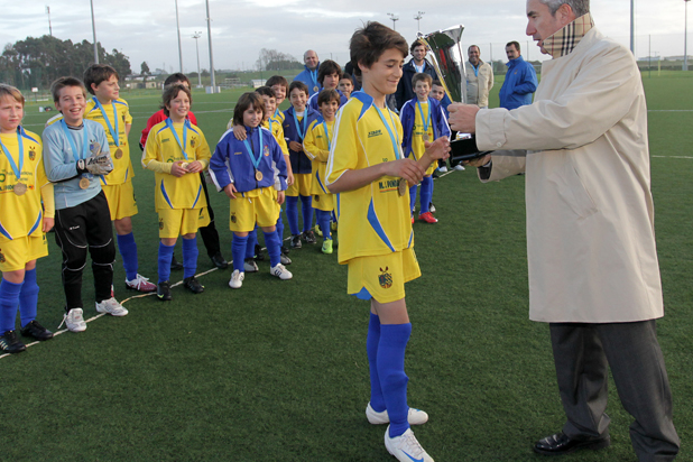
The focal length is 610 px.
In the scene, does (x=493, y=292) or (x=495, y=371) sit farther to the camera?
(x=493, y=292)

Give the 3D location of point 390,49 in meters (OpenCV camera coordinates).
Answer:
(0.19, -0.78, 2.57)

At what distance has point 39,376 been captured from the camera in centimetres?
384

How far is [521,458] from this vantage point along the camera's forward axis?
2928 millimetres

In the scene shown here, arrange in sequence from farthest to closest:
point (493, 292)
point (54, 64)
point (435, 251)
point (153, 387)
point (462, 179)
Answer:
point (54, 64) > point (462, 179) > point (435, 251) > point (493, 292) > point (153, 387)

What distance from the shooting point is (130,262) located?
536 centimetres

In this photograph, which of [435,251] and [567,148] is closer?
[567,148]

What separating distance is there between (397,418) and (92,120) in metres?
3.28

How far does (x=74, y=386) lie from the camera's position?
371 centimetres

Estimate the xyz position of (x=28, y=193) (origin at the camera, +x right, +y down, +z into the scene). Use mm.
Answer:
(-2163, -263, 4121)

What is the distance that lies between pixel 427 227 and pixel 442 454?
4.24m

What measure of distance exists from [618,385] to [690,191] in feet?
22.0

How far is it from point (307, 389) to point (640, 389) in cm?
175

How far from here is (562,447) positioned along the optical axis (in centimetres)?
296

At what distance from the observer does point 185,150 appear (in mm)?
5034

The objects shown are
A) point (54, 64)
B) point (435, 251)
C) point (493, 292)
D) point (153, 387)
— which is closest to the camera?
point (153, 387)

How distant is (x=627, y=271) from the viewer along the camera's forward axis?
248 centimetres

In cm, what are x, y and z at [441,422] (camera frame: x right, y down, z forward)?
(48, 96, 323)

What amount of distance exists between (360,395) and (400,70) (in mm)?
1852

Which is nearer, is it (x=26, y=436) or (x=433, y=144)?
(x=433, y=144)

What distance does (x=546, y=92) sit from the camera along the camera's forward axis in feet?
8.60

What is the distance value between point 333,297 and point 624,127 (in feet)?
9.74

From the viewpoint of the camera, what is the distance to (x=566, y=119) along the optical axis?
230 cm
